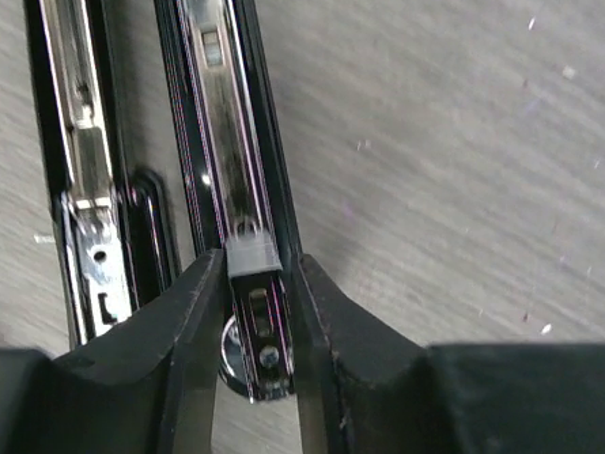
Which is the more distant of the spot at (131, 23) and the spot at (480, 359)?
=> the spot at (131, 23)
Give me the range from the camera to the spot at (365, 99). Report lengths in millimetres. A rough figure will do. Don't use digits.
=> one hundred eighty-three millimetres
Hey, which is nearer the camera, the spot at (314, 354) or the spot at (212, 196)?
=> the spot at (314, 354)
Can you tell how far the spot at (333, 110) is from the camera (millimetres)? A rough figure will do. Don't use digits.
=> one hundred eighty-two millimetres
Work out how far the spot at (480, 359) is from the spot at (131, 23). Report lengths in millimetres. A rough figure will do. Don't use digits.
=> one hundred seventy-one millimetres
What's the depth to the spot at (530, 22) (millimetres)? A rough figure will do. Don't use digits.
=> one hundred eighty-seven millimetres
